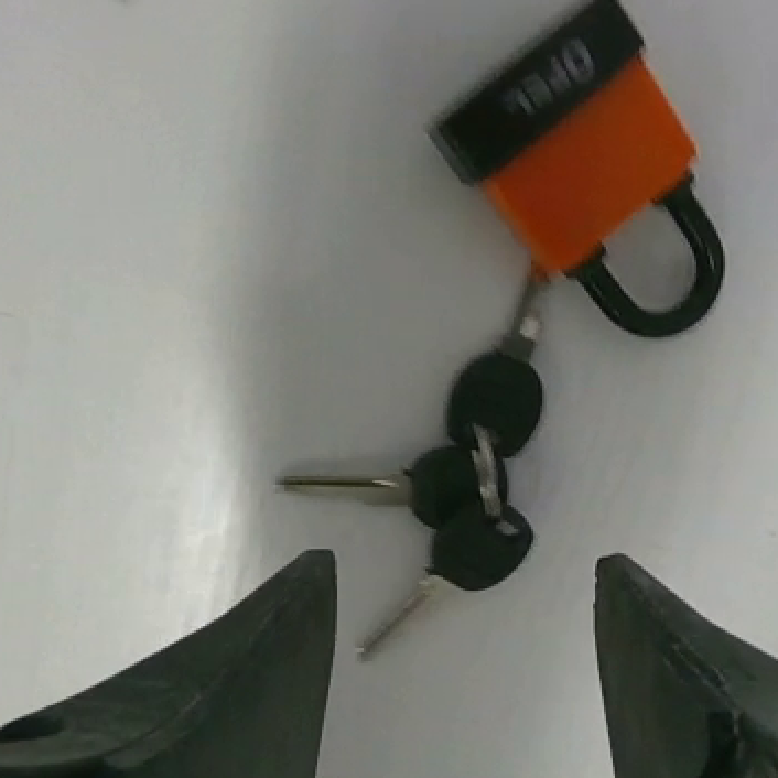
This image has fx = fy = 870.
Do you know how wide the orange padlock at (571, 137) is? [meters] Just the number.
0.040

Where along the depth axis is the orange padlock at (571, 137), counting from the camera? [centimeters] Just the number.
17.4

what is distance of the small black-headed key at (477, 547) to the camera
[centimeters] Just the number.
20.3

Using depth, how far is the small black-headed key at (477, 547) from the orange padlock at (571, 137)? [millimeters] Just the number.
92

